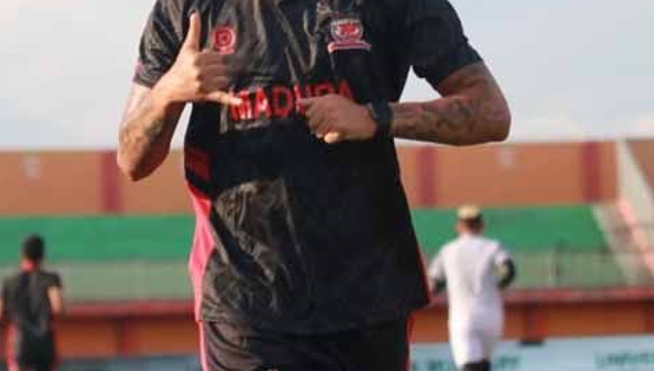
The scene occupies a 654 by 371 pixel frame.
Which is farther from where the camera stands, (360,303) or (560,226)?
(560,226)

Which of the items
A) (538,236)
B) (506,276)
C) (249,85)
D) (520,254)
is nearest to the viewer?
(249,85)

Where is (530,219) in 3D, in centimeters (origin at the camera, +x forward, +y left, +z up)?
(6652, -584, -97)

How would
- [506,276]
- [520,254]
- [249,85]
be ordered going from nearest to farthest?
[249,85] < [506,276] < [520,254]

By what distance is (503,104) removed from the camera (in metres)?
6.23

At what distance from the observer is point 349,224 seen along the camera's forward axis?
6152 mm

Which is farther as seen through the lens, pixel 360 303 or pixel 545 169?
pixel 545 169

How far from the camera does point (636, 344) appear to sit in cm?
5072

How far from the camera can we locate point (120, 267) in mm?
53327

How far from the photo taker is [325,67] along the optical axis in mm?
6106

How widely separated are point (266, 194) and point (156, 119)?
1.19 feet

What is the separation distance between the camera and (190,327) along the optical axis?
5827 cm

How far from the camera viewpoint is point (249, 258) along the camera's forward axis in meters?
6.20

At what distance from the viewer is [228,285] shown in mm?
6244

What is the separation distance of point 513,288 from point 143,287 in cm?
902

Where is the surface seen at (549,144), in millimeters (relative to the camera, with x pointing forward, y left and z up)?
(69649, -6700, 1230)

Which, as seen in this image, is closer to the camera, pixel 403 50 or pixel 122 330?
pixel 403 50

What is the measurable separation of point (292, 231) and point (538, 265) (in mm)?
49548

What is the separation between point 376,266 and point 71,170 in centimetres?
6160

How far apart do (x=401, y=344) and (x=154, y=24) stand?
111 cm

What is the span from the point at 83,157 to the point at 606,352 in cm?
2227

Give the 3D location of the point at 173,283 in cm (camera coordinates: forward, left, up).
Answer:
(5394, 360, -229)

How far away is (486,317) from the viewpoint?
1987 cm
